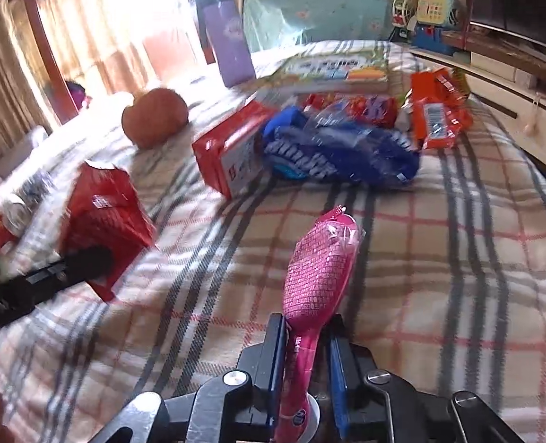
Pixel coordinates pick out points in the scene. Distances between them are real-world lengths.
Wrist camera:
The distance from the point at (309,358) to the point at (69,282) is 13.0 cm.
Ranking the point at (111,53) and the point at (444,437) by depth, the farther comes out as the point at (111,53).
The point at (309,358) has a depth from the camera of 9.7 cm.
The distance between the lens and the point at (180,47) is 307.5 cm.
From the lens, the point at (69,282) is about 12.7 cm away.
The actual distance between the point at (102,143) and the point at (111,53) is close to 343.7 cm.
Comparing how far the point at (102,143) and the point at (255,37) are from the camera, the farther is the point at (255,37).
